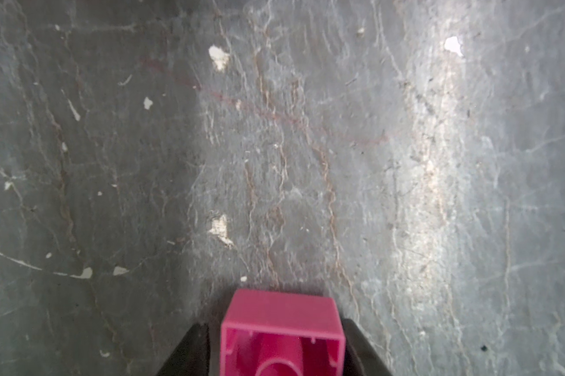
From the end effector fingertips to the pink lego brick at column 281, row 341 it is 19 mm.
